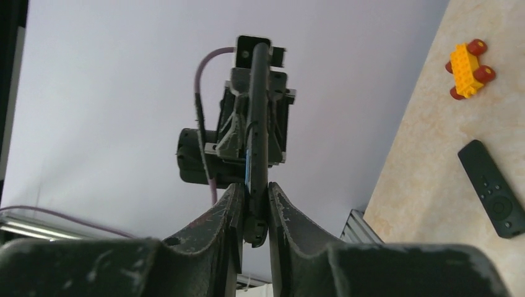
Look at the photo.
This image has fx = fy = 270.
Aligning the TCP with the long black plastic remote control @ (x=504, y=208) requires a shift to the right.
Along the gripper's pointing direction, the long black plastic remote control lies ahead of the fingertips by 8.1 cm.
